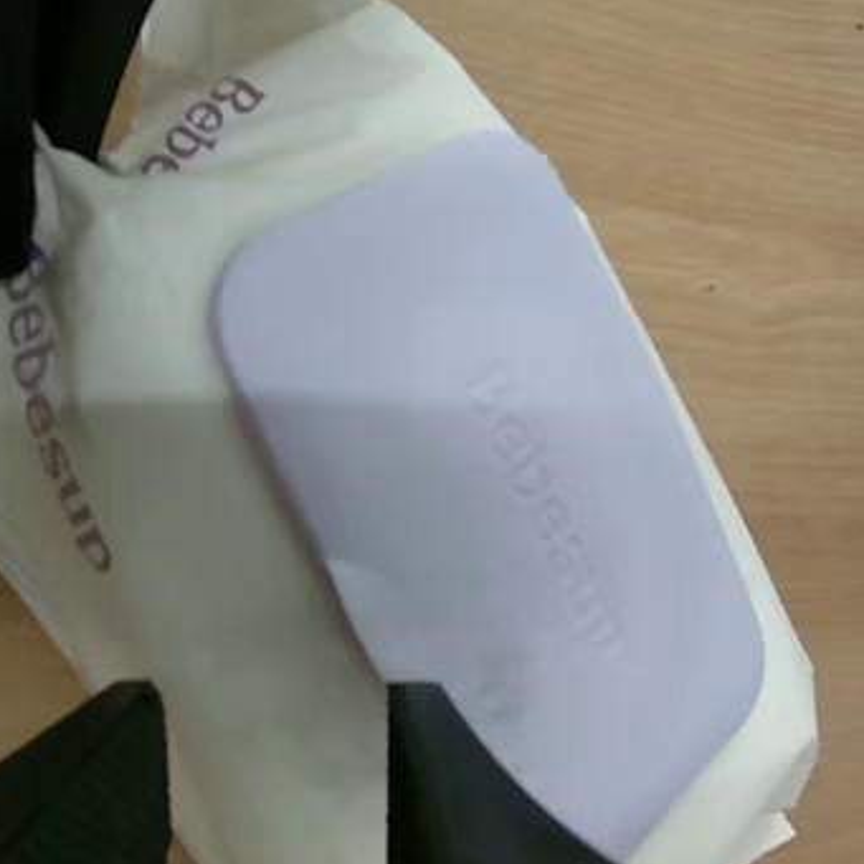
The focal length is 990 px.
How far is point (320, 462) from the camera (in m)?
0.132
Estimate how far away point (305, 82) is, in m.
0.155
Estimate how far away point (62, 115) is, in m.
0.132
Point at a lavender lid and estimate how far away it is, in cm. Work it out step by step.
Pixel: (487, 477)
Edge pixels: (355, 192), (667, 815)
Size in pixels = sqrt((667 - 355)^2 + (815 - 192)^2) = 697 px
Real size: about 11.0 cm
Depth = focal length * real size / size in pixels = 990 * 11.0 / 697 = 15.6 cm
